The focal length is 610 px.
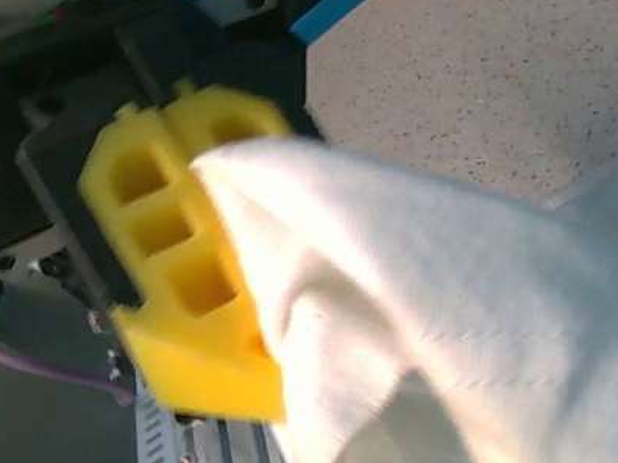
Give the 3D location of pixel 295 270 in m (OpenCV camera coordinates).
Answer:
(-0.002, 0.007, 0.101)

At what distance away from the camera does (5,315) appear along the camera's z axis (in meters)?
0.734

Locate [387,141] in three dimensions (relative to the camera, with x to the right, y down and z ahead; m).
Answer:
(0.061, -0.070, 0.484)

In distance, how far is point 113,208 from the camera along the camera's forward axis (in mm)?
106

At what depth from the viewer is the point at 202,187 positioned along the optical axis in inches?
4.37

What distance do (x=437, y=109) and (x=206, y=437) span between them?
29.7 cm

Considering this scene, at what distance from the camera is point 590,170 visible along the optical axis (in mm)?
363

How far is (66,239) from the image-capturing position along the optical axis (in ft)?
0.344

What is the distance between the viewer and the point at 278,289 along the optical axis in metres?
0.100

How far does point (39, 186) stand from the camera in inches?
4.20

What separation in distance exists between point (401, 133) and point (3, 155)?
382 mm

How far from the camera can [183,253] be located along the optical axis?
107 mm

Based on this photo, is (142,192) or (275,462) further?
(275,462)

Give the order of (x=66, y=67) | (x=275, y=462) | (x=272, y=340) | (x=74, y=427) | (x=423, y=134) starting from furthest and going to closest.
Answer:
1. (x=74, y=427)
2. (x=423, y=134)
3. (x=275, y=462)
4. (x=66, y=67)
5. (x=272, y=340)

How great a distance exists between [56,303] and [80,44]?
1.993 feet

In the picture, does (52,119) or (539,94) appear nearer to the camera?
(52,119)

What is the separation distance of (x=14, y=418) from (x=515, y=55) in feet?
1.858

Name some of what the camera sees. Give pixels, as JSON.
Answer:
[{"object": "t-shirt", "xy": [509, 360]}]
